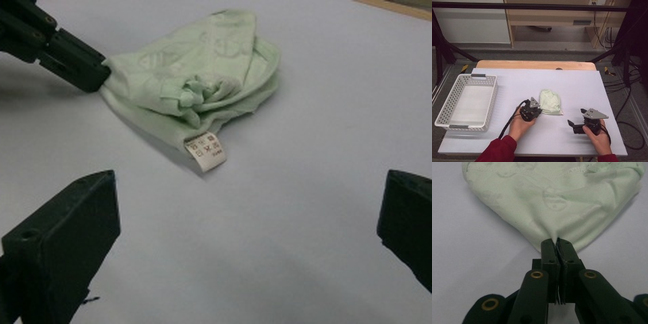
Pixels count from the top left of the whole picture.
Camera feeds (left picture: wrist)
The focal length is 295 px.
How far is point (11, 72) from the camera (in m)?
0.233
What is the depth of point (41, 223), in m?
0.062
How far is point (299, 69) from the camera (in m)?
0.240
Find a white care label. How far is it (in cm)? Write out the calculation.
Position in the image: (207, 150)
Opposite edges: (198, 136), (213, 168)
Span in pixels = sqrt((213 - 198)^2 + (168 - 136)^2) = 35 px
Real span: about 2.1 cm
Distance from the camera = focal length * real span / span in pixels = 295 * 2.1 / 35 = 17.7 cm
